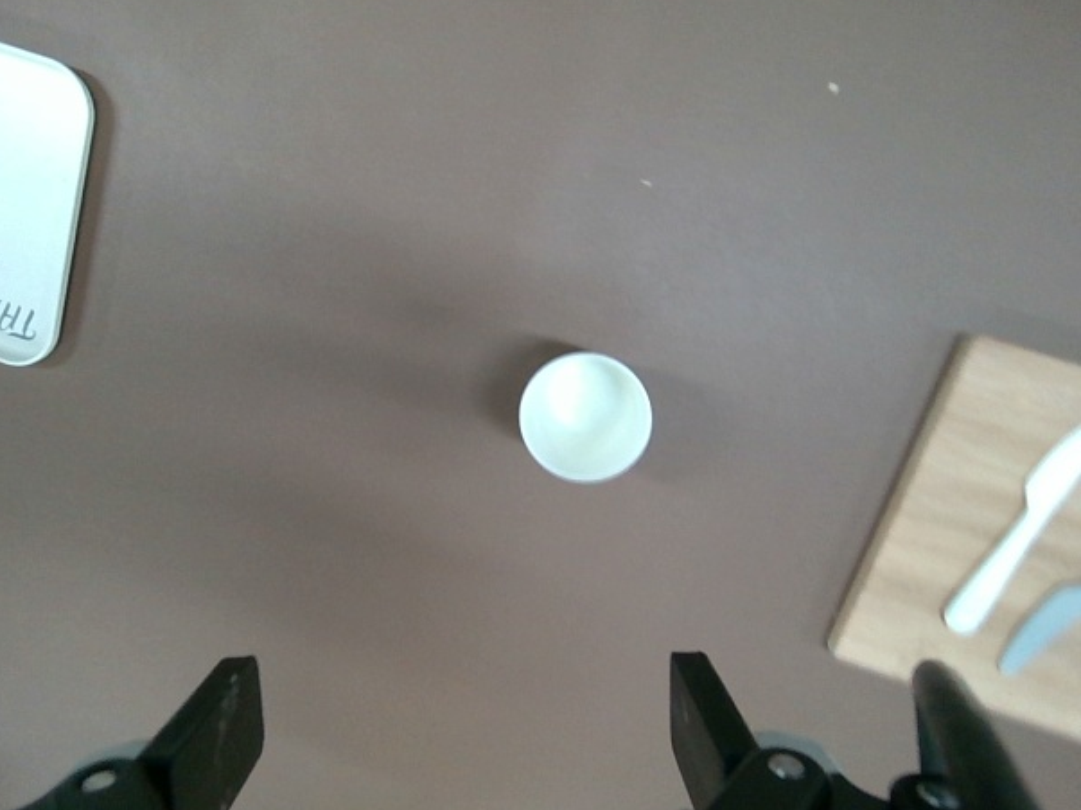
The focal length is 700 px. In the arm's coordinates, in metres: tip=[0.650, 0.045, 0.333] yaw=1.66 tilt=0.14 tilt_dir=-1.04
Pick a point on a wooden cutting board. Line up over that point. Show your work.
Wooden cutting board: at (1006, 403)
Where the gripper would land: (547, 423)
Gap right in the image ~ 0.295 m
Gap up in the image ~ 0.009 m
Image right, in the arm's axes = (cos(yaw), sin(yaw)) = (cos(1.66), sin(1.66)) = (-0.089, 0.996)
Image up, in the arm's axes = (-sin(yaw), cos(yaw)) = (-0.996, -0.089)
Move = gap right * image right + gap up * image up = 0.295 * (-0.089, 0.996) + 0.009 * (-0.996, -0.089) = (-0.035, 0.293) m
Target = tip + move = (0.650, 0.045) + (-0.035, 0.293) = (0.615, 0.338) m
Length of the move = sqrt((-0.035)**2 + 0.293**2) = 0.295 m
Lined up before moving (within 0.02 m)? 0.295 >= 0.02, so no
